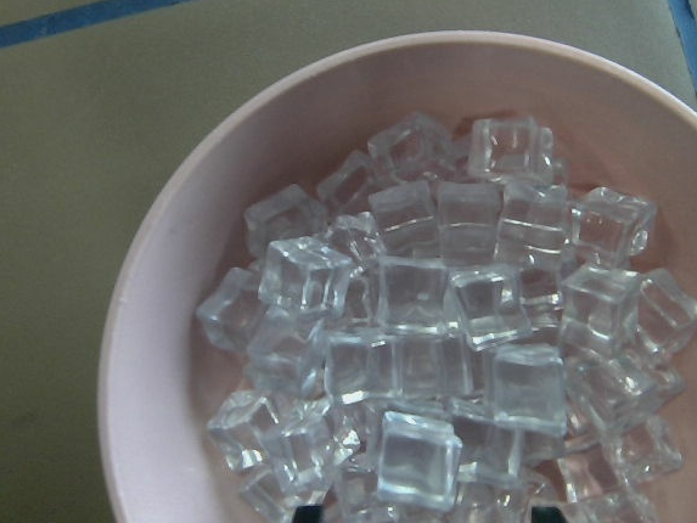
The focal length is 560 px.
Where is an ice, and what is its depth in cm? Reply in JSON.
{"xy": [288, 213], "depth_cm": 20.6}
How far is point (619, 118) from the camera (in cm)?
17.5
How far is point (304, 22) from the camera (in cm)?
26.1
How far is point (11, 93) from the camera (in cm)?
25.8
